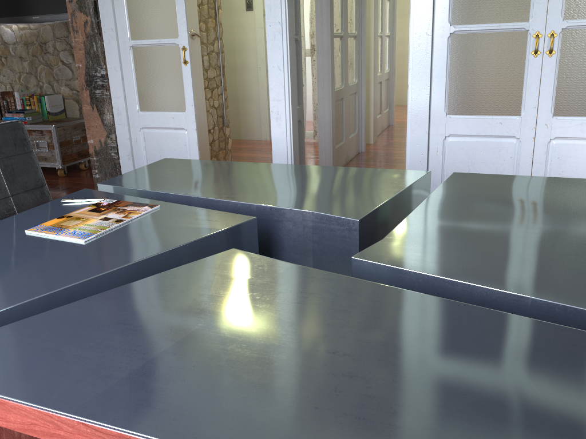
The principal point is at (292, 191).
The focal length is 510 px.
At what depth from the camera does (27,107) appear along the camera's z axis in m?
4.92

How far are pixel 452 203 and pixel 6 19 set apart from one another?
4.95 meters

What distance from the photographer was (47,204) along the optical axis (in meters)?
1.64

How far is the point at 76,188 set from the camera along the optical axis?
4346 mm

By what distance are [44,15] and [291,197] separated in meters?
4.18

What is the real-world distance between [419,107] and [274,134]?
857 millimetres

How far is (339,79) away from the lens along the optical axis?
5702mm

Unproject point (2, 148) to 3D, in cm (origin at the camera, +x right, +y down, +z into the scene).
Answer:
(-94, -14, 164)

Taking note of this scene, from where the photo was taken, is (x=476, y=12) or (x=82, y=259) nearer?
(x=82, y=259)

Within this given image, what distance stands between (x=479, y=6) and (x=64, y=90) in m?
4.09

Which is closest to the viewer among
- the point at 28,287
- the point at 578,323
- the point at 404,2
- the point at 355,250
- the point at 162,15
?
the point at 578,323

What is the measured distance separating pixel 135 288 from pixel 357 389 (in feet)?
1.75

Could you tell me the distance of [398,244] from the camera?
1210 millimetres

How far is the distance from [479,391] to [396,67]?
8655mm

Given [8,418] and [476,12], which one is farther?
[476,12]

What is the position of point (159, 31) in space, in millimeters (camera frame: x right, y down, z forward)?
(-823, -987, 3134)

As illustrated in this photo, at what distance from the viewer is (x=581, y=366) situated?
2.45ft

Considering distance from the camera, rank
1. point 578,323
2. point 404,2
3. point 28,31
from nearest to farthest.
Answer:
point 578,323, point 28,31, point 404,2

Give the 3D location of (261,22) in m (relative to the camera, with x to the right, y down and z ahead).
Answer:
(-0.36, -1.93, 5.78)

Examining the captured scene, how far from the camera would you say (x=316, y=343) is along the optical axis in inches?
32.6

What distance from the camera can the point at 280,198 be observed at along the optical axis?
1.61 metres

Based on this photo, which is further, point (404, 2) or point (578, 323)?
point (404, 2)

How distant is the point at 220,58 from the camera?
15.5 ft
